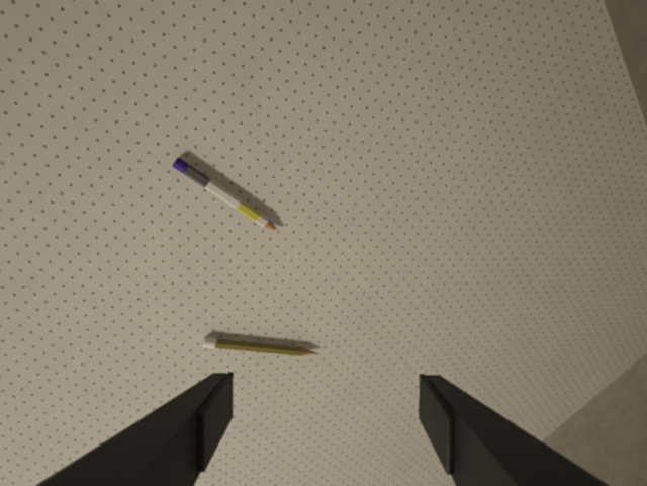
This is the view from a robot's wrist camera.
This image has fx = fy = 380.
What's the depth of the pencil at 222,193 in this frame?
The pencil at 222,193 sits about 31.8 centimetres away.
